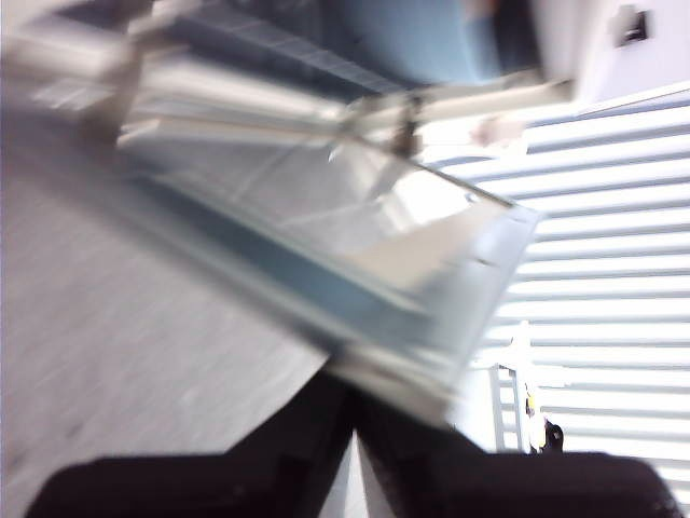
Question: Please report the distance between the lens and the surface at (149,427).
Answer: 0.248 metres

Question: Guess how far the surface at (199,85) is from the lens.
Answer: 0.276 metres

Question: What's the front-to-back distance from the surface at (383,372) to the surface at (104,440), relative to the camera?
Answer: 0.113 metres

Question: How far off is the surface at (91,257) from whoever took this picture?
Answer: 0.220 metres

